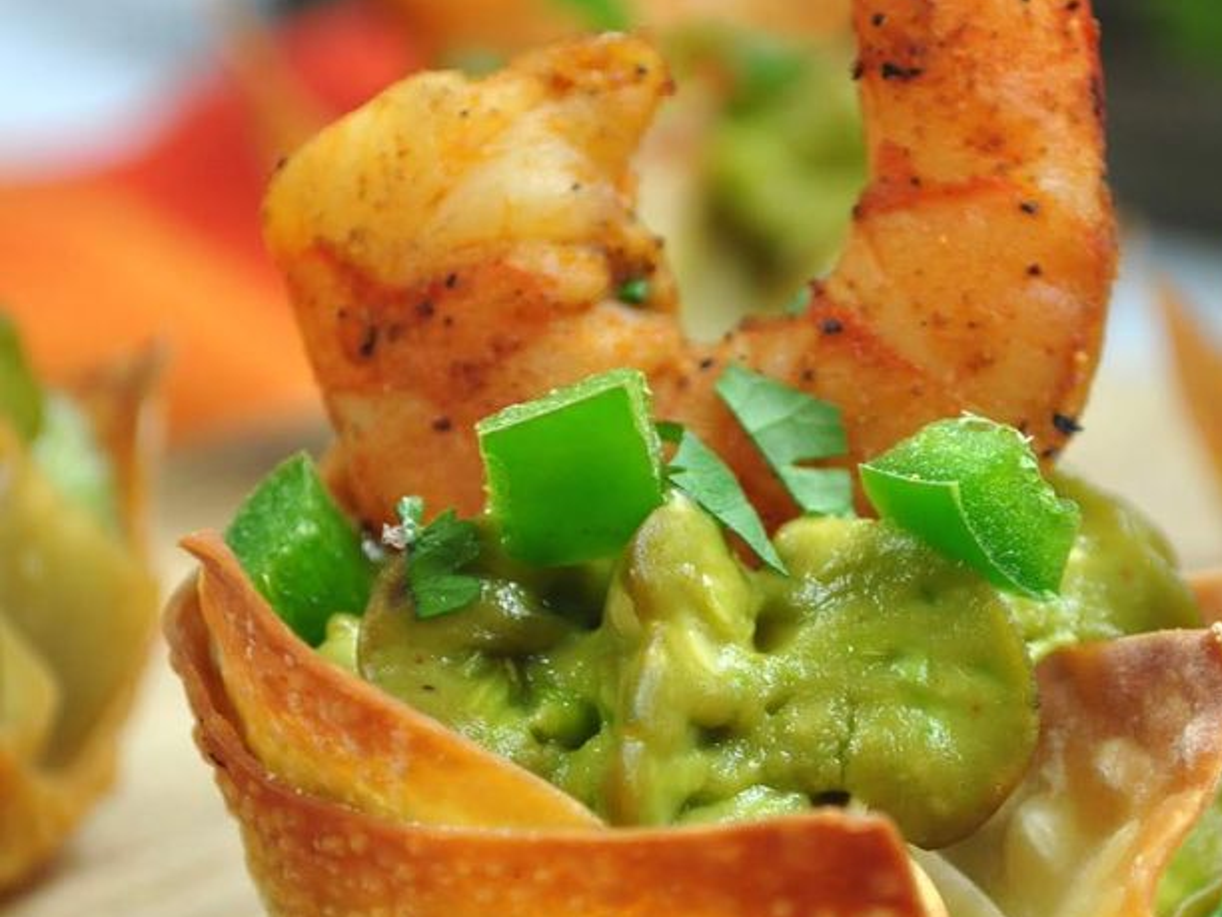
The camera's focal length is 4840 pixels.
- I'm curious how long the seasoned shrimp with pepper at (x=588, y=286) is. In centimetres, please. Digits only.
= 4.2
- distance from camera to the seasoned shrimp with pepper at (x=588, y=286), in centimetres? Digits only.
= 25.1
